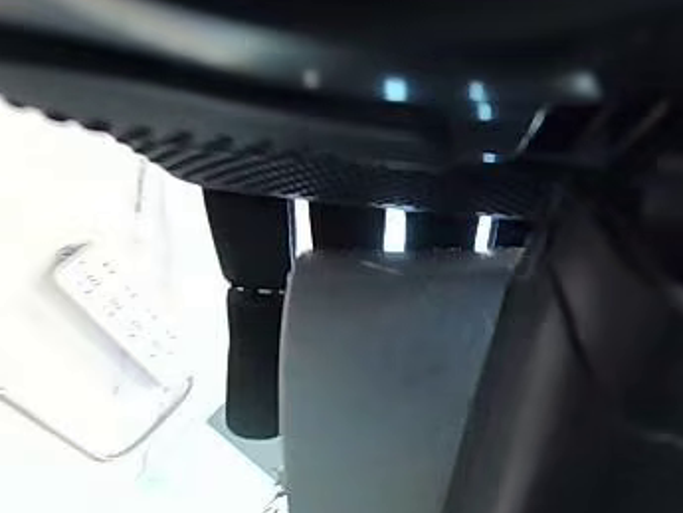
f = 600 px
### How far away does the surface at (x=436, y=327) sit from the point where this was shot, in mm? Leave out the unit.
85

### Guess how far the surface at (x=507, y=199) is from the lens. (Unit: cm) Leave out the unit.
7.1

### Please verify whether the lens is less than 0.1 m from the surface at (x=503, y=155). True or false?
True.

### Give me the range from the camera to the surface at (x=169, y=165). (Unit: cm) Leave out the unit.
7.9

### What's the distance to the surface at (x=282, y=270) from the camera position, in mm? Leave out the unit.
136

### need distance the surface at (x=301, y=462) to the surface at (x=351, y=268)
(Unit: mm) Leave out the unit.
30

